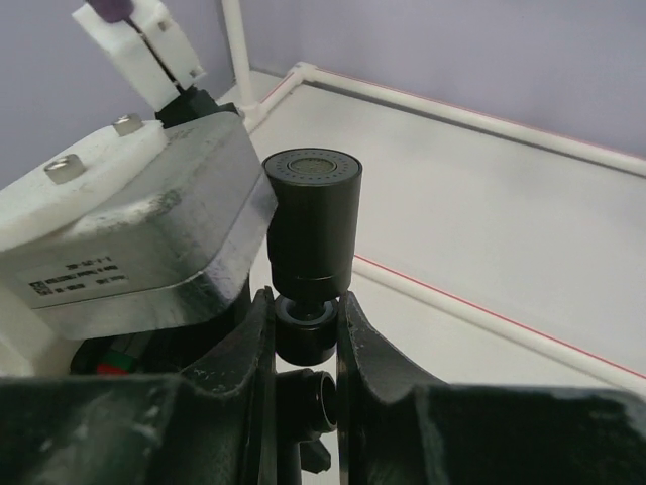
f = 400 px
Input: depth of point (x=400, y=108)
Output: It's roughly 76.3 cm from the lens.
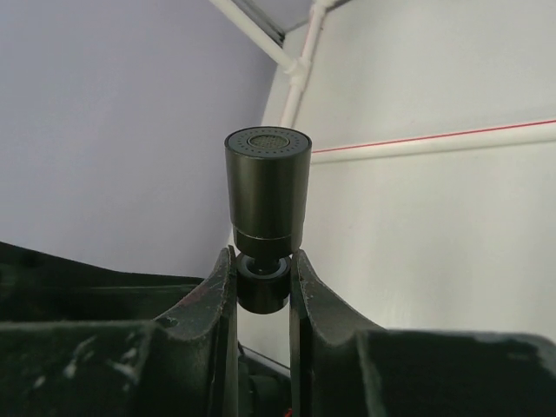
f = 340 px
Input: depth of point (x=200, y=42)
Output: It's roughly 74.4 cm from the lens.
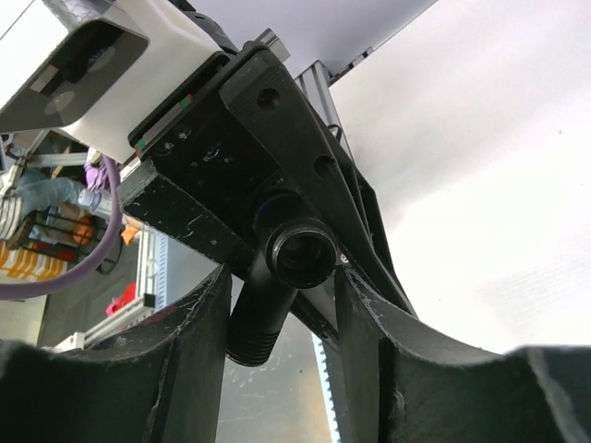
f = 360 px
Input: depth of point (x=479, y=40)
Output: It's roughly 46.1 cm from the lens.
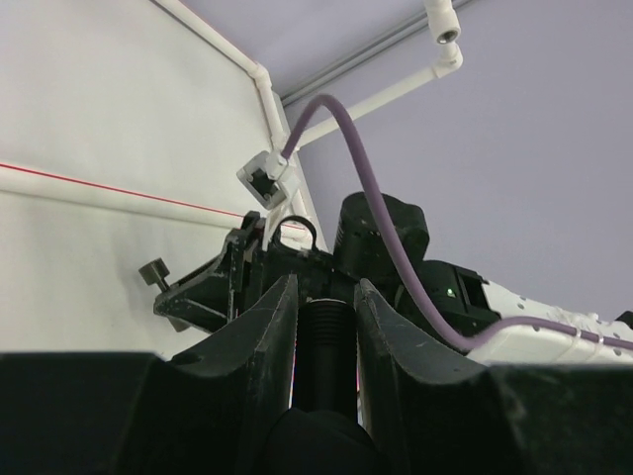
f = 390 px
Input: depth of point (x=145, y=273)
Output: It's roughly 38.1 cm from the lens.
